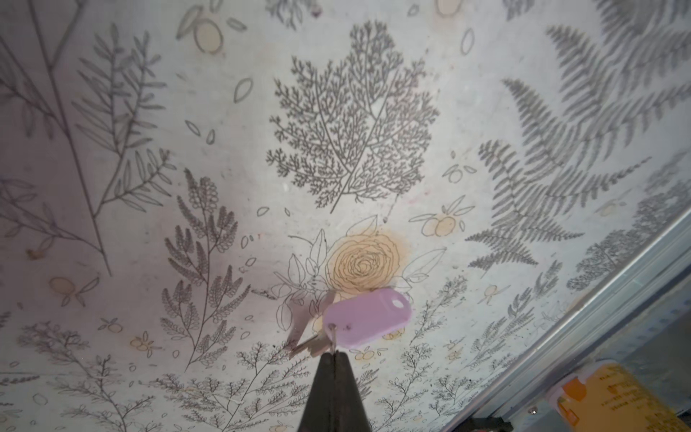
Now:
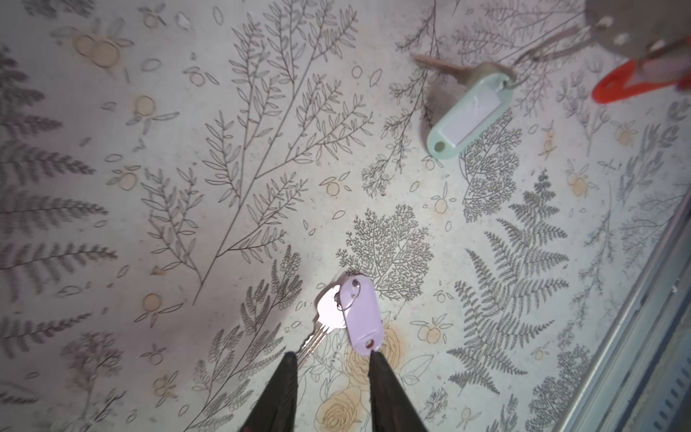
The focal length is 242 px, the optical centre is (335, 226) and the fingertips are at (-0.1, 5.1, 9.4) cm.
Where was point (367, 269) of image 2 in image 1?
[325, 168]
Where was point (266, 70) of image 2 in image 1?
out of view
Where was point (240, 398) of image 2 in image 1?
[225, 334]
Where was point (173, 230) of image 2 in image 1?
[5, 201]
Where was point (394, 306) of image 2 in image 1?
[381, 207]
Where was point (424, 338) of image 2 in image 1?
[431, 233]
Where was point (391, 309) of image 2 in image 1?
[377, 212]
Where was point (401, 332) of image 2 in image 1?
[397, 234]
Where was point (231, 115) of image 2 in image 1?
out of view
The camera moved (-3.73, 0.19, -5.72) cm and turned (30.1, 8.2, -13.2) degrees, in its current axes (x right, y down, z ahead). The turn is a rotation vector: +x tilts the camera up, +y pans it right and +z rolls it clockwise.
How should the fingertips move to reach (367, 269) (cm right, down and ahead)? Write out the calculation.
In image 1: (325, 168)
Lens distortion: small
Corrected for the turn = (325, 168) rotated by (-30.1, -8.2, 13.2) degrees = (288, 292)
Shift in x = 288 - 367 = -79 px
Pixels from centre = 288 - 335 = -47 px
Depth = (focal length * move right - pixels from centre * move ahead) / shift = (242 * (-3.73) - (-47) * (-5.72)) / (-79) = (-902.66 - 268.84) / (-79) = -1171.5 / (-79) = 14.8 cm
Right of the camera ~ 2.0 cm
Down from the camera ~ 2.4 cm
From the fingertips = (right, down, depth) - fingertips = (2.0, 2.4, 14.8) - (-0.1, 5.1, 9.4) = (2.1, -2.7, 5.4) cm
Between the fingers? no
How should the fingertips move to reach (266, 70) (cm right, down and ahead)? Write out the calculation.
In image 1: out of view, so can't triangulate
Depth ~ 12.5 cm
Right of the camera ~ -3.5 cm
Down from the camera ~ -7.6 cm
From the fingertips = (right, down, depth) - fingertips = (-3.5, -7.6, 12.5) - (-0.1, 5.1, 9.4) = (-3.4, -12.7, 3.1) cm
Between the fingers? no
